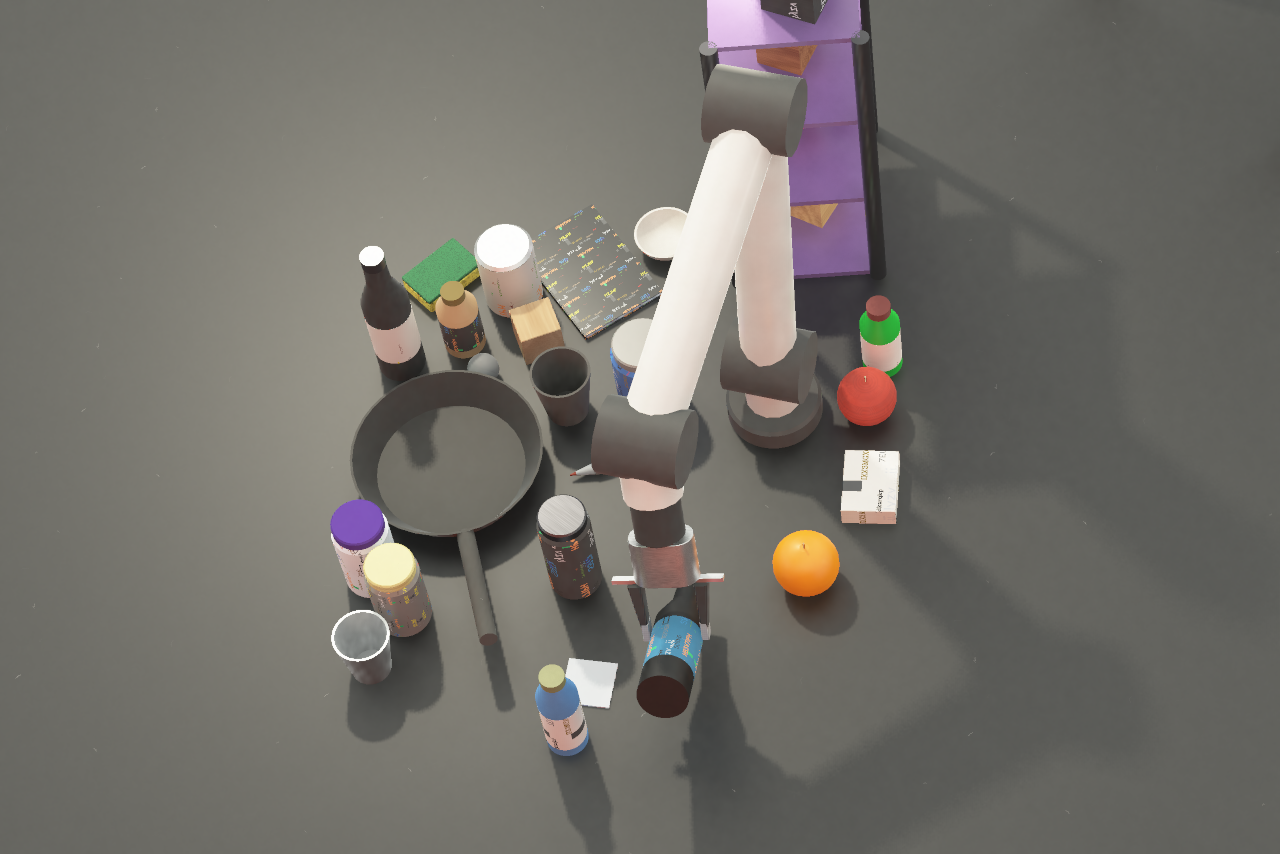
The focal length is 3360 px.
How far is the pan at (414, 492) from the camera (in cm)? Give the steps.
True span ~ 19.3 cm
Edges: (352, 477), (504, 514)
Apparent span = sqrt((504 - 352)**2 + (514 - 477)**2) = 156 px
Distance = focal length * true span / apparent span = 3360 * 19.3 / 156 = 415.7 cm
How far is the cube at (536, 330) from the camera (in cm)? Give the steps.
True span ~ 6.2 cm
Edges: (527, 304), (544, 350)
Apparent span = sqrt((544 - 527)**2 + (350 - 304)**2) = 49 px
Distance = focal length * true span / apparent span = 3360 * 6.2 / 49 = 425.1 cm
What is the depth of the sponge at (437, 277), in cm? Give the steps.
True span ~ 9.3 cm
Edges: (414, 296), (470, 253)
Apparent span = sqrt((470 - 414)**2 + (296 - 253)**2) = 71 px
Distance = focal length * true span / apparent span = 3360 * 9.3 / 71 = 440.1 cm
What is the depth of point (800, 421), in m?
4.111
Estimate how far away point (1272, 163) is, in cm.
428.8
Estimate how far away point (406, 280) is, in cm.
429.9
